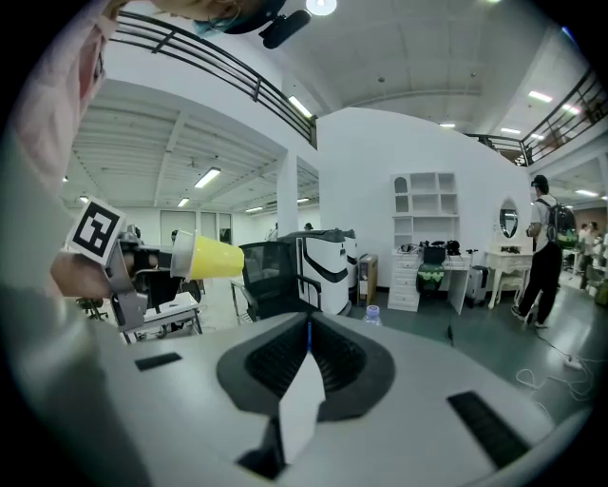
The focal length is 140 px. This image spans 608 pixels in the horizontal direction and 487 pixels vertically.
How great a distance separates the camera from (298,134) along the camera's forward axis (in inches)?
86.09

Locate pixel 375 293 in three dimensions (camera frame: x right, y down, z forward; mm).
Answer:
(1049, 834, 2128)

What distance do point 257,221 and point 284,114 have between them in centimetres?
450.4

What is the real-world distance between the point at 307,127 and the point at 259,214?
4133 mm

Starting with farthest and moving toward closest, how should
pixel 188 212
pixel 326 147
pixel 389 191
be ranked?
pixel 188 212 → pixel 326 147 → pixel 389 191

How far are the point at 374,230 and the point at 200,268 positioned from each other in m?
2.372

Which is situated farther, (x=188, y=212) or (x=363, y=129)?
(x=188, y=212)

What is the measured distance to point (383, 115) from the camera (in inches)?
75.09

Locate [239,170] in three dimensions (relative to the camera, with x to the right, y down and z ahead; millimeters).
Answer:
(-1524, -1530, 2730)

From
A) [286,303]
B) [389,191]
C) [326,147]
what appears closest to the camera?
[286,303]

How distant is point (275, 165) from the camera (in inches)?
103.98

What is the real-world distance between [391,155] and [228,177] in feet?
11.612

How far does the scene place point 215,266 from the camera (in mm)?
171

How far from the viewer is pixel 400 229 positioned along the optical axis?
6.160ft

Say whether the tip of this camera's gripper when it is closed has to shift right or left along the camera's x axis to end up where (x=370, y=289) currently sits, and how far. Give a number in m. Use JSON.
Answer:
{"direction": "right", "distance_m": 0.799}

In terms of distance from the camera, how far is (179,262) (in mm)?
140

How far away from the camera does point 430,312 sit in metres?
1.396

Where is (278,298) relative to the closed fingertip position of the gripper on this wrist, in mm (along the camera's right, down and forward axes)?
(-287, 470, 1154)

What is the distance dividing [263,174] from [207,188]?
2150 millimetres

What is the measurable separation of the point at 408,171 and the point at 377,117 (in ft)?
3.942

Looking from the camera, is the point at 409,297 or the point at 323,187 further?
the point at 323,187

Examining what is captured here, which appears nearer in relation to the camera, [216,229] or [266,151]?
[266,151]

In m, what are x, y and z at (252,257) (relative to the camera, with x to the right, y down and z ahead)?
(-0.488, 0.131, 1.148)

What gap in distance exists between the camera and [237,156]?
228.5 centimetres

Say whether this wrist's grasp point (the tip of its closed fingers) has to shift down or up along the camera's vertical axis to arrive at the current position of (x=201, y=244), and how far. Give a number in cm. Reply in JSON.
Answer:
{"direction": "up", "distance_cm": 4.9}

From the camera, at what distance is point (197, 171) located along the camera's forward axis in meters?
2.475

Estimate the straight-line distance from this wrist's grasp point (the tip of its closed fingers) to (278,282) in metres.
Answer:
1.221
